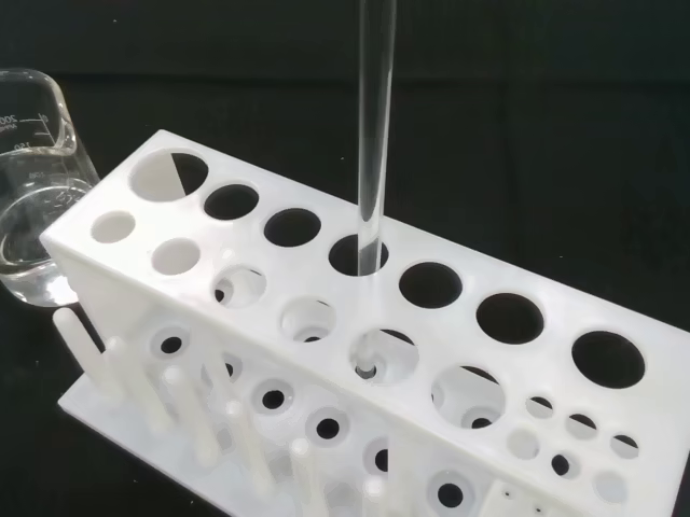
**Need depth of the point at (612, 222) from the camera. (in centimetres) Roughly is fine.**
36 cm, roughly.

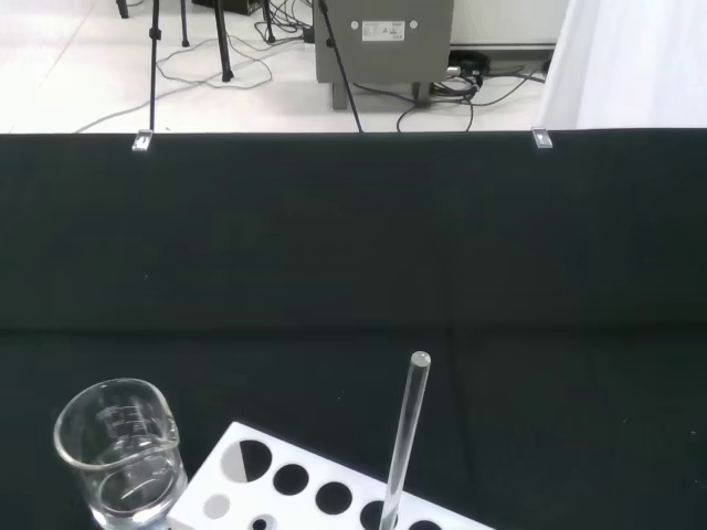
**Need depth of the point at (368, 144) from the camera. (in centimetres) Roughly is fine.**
84 cm, roughly.

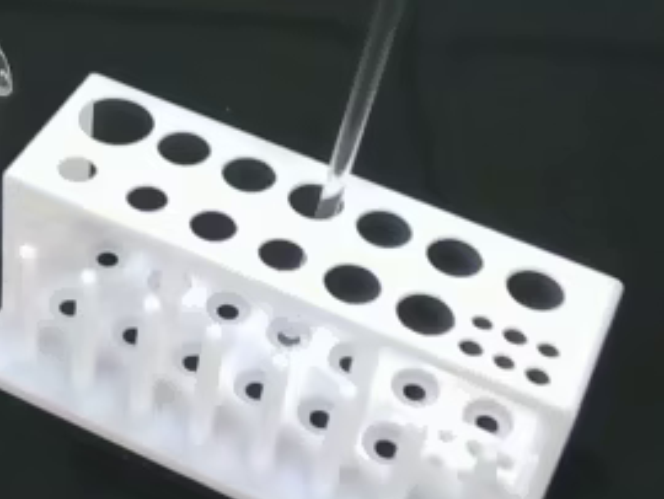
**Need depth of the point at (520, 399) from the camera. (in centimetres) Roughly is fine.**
54 cm, roughly.

